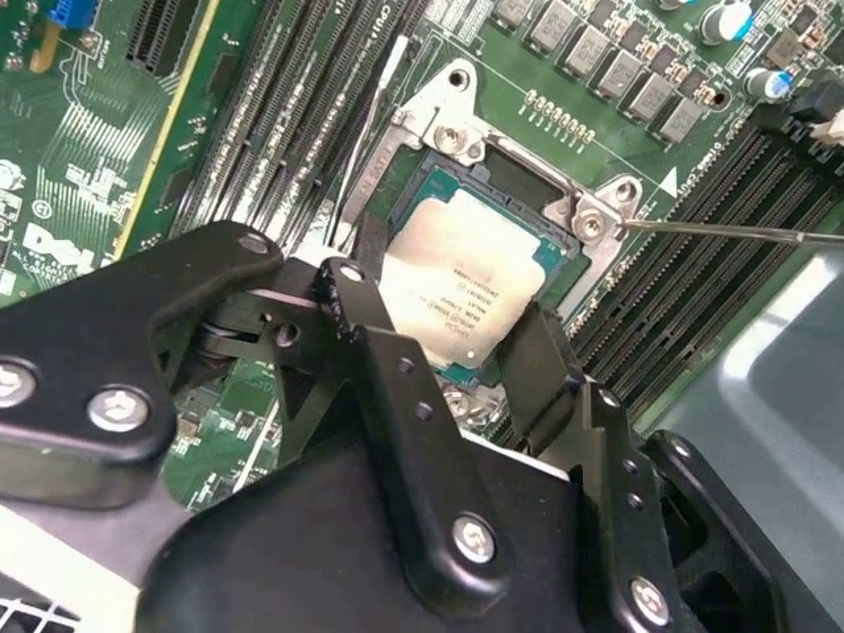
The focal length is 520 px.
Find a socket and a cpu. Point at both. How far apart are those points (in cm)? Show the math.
Socket: at (522, 170), depth ≈ 14.3 cm
Cpu: at (470, 276), depth ≈ 15.0 cm
Gap in the image plane ≈ 3.2 cm
Depth gap = 15.0 - 14.3 = 0.7 cm
Straight-line distance = sqrt(gap in the image plane^2 + depth gap^2) = sqrt(3.2^2 + 0.7^2) = 3.3 cm
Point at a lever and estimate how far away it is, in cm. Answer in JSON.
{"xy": [739, 234], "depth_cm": 11.1}
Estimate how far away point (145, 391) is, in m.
0.062
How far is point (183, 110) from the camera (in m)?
0.110
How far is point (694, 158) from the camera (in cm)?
14.6
